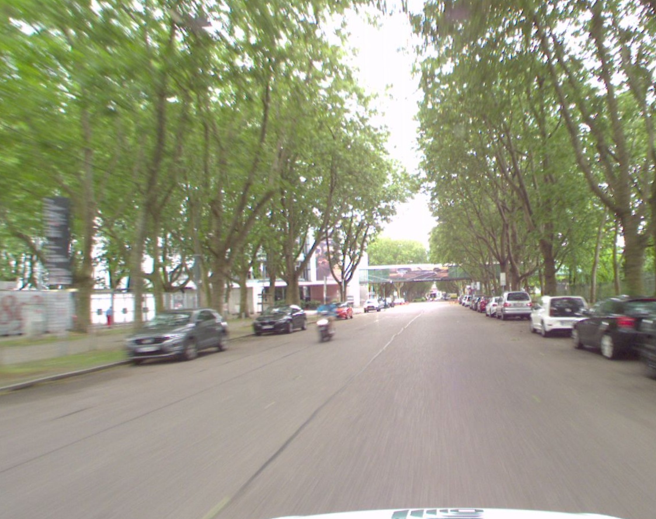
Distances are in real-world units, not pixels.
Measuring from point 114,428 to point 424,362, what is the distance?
650 cm

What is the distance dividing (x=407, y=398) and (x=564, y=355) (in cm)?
633

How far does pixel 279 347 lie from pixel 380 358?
655 centimetres

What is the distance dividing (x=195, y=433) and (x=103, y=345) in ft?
61.2

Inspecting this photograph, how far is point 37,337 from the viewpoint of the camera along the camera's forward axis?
27744 millimetres

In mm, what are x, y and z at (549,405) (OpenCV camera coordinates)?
(2939, 1906, 6983)

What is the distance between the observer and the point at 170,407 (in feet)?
29.8

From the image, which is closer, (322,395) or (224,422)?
(224,422)

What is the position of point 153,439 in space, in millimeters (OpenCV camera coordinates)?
(-1893, 2037, 6794)

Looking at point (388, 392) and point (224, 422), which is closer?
point (224, 422)

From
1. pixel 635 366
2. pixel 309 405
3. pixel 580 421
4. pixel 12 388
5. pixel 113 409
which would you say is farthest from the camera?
pixel 12 388

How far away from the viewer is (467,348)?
1496cm

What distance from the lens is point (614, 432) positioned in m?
5.46

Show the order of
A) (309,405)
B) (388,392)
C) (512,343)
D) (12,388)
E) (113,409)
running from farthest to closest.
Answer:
1. (512,343)
2. (12,388)
3. (113,409)
4. (388,392)
5. (309,405)

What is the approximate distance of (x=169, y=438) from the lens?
6803 millimetres

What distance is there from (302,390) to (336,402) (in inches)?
57.3

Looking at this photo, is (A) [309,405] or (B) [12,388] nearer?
(A) [309,405]

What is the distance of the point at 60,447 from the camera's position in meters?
6.90

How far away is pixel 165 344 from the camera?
16.9 meters

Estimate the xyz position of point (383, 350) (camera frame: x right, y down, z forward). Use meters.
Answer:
(1.61, 2.46, 15.32)

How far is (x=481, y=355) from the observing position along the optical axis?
1305 centimetres

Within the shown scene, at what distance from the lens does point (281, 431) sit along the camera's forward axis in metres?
6.64

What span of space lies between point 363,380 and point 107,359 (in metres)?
11.0
